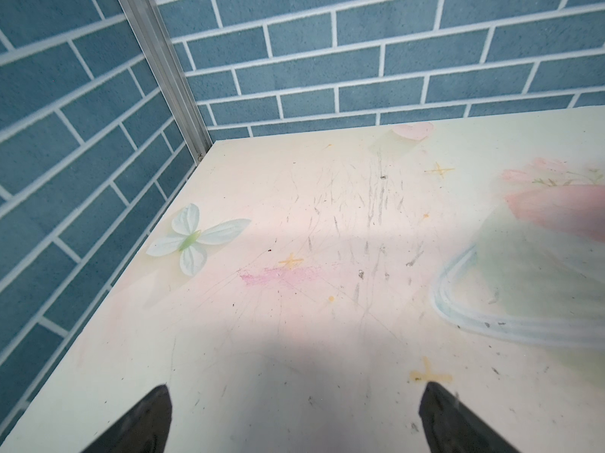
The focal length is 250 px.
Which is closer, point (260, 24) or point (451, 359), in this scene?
point (451, 359)

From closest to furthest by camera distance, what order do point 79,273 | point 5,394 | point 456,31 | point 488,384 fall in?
1. point 488,384
2. point 5,394
3. point 79,273
4. point 456,31

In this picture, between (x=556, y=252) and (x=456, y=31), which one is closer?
(x=556, y=252)

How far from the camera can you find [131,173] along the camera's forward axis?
1.106ft

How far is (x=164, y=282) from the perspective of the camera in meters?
0.243

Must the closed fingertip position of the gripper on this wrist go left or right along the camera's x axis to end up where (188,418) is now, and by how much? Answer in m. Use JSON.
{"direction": "left", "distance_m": 0.073}

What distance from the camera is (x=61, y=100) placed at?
0.259 m

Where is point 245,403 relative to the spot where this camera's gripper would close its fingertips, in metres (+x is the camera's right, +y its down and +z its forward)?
(-0.034, 0.053, 0.071)

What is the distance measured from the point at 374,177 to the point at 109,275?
342 millimetres

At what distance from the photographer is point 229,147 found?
41.7 centimetres

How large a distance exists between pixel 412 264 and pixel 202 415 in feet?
0.627

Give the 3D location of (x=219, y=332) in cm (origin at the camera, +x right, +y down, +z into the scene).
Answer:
(-6.7, 8.1, 19.9)

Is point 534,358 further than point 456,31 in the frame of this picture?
No

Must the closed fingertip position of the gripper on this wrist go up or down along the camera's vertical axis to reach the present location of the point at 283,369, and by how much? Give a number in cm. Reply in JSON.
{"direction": "down", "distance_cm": 3.7}

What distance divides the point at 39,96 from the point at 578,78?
1.963 ft

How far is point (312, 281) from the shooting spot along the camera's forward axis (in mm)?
219

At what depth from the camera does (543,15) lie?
31.0cm

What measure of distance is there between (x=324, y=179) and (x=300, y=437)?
0.809ft

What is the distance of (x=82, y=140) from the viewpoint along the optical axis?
0.277 meters

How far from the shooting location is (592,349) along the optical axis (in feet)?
0.521

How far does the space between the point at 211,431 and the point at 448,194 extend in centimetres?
28.3

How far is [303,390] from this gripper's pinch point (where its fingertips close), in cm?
8.5

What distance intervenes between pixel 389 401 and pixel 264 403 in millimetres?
80

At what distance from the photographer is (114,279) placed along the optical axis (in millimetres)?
309

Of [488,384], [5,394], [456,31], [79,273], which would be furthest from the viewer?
[456,31]

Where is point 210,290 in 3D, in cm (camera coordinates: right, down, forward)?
(-8.6, 5.6, 23.0)

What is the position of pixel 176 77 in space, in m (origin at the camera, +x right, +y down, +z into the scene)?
(-0.189, -0.206, 0.390)
